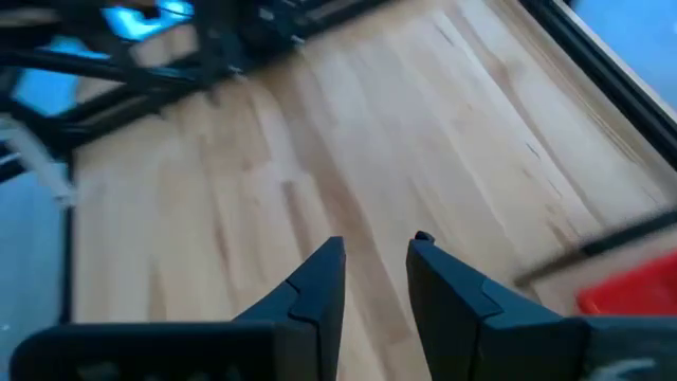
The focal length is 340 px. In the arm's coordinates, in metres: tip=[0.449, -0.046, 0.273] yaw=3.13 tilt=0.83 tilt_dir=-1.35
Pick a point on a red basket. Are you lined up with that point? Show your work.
Red basket: at (638, 292)
Spot straight below the gripper: (420, 321)
Gap right in the picture ≈ 0.190 m
Gap up in the picture ≈ 0.018 m
Picture right, in the arm's axes = (cos(yaw), sin(yaw)) = (cos(3.13), sin(3.13)) = (-1.000, 0.012)
Picture up, in the arm's axes = (-sin(yaw), cos(yaw)) = (-0.012, -1.000)
Move = gap right × picture right + gap up × picture up = 0.190 × (-1.000, 0.012) + 0.018 × (-0.012, -1.000) = (-0.190, -0.016) m
New position = tip + move = (0.449, -0.046) + (-0.190, -0.016) = (0.259, -0.062) m
Length of the move = √((-0.190)² + (-0.016)²) = 0.191 m
Lined up (within 0.02 m)? 0.191 ≥ 0.02, so no
